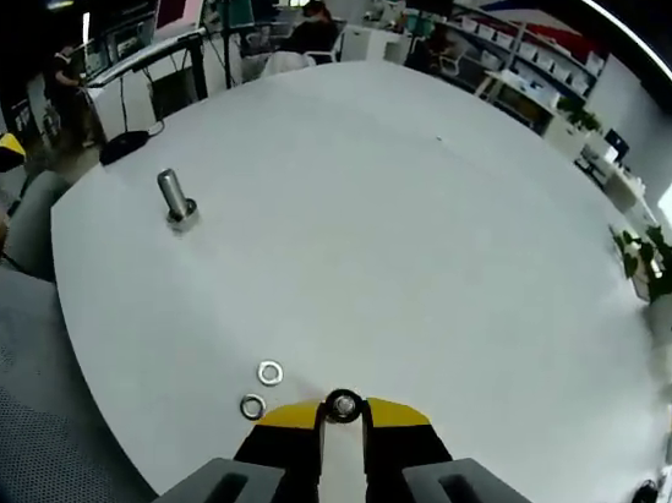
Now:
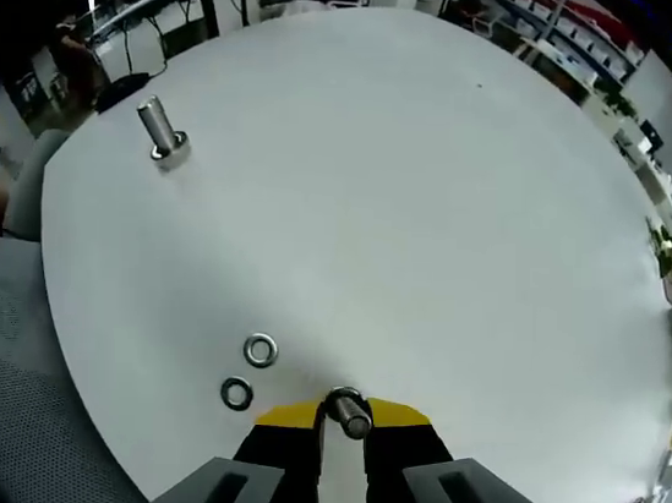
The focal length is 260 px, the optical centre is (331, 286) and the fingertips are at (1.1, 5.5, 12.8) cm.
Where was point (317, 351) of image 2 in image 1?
[320, 371]
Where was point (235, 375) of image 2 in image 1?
[250, 393]
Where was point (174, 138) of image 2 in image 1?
[186, 206]
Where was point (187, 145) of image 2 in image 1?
[197, 210]
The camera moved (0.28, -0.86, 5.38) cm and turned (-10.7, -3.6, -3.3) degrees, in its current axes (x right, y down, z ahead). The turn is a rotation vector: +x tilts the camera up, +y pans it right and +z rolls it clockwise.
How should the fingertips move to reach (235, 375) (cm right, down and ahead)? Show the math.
In image 1: (250, 393)
Lens distortion: too large to triangulate
Estimated depth ≈ 13.2 cm
Right of the camera ≈ -5.4 cm
Down from the camera ≈ 5.0 cm
Offset = (right, down, depth) − fingertips = (-5.4, 5.0, 13.2) − (1.1, 5.5, 12.8) = (-6.5, -0.5, 0.4) cm
Is that point where the fingertips would close? no
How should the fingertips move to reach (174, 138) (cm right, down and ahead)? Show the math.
In image 1: (186, 206)
Lens distortion: too large to triangulate
Estimated depth ≈ 15.9 cm
Right of the camera ≈ -13.0 cm
Down from the camera ≈ -12.2 cm
Offset = (right, down, depth) − fingertips = (-13.0, -12.2, 15.9) − (1.1, 5.5, 12.8) = (-14.1, -17.7, 3.1) cm
Is that point where the fingertips would close? no
